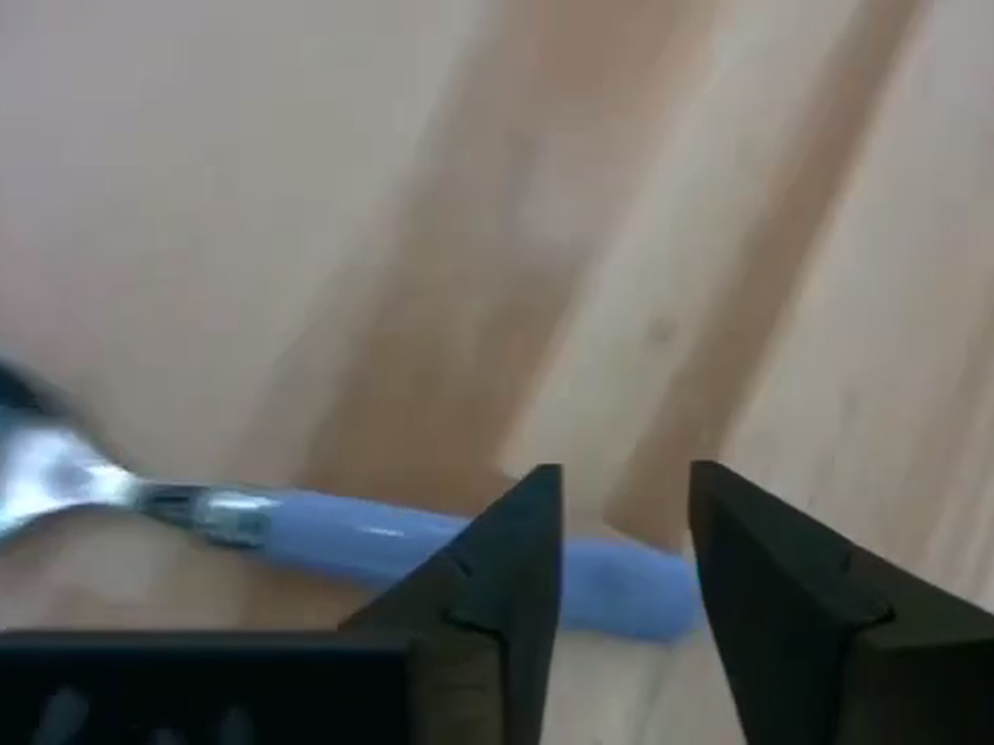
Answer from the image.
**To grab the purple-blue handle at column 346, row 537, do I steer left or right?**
Easy: left.

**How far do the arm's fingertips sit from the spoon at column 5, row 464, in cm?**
10.0 cm in a straight line.

